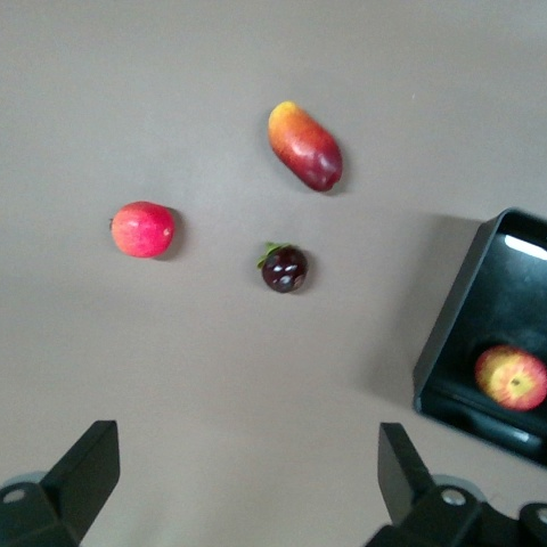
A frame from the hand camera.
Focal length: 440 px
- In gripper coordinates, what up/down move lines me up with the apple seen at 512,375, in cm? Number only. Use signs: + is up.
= -7.6
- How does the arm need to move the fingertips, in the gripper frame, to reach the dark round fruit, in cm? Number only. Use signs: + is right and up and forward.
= [2.0, 4.2, 38.6]
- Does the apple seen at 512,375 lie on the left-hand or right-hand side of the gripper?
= right
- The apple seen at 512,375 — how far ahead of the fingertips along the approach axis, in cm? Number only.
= 32.4
